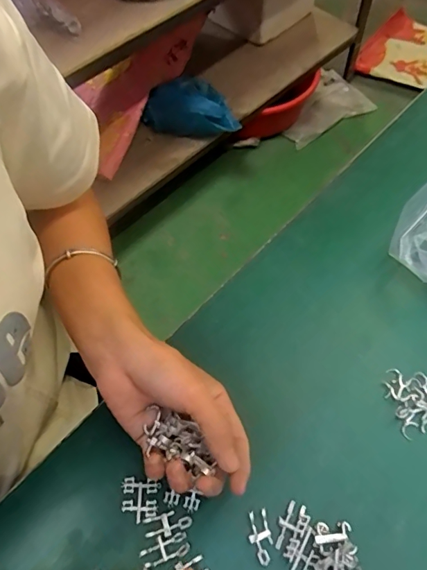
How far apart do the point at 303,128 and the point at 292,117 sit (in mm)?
58

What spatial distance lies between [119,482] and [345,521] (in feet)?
0.547

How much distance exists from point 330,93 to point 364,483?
1.592 metres

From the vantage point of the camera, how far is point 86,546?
0.990 feet

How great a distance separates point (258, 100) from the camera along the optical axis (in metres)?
1.410

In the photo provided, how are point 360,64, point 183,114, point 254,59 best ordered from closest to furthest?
point 183,114 → point 254,59 → point 360,64

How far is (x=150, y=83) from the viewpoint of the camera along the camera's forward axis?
140.2 centimetres

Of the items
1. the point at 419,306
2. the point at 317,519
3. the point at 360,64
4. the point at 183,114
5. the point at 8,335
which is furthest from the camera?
the point at 360,64

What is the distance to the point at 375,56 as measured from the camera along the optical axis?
178.0cm

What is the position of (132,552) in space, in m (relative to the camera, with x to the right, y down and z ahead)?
(-0.056, 0.186, 0.299)

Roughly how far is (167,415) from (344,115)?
5.126 feet

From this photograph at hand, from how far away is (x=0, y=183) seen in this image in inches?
9.05

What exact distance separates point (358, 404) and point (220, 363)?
119 millimetres

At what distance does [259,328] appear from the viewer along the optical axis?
0.385 m

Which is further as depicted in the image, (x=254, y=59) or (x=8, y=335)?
(x=254, y=59)

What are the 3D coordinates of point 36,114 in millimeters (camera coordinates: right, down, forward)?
(-104, -100, 252)

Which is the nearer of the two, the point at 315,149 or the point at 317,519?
the point at 317,519

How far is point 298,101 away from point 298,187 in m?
0.318

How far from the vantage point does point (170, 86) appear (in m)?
1.254

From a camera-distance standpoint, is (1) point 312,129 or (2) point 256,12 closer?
(2) point 256,12

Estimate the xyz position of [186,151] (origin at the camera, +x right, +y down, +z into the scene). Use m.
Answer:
(-0.079, -0.386, 1.243)

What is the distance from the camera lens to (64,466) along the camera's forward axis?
0.328m

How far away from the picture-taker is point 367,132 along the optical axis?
5.050 feet
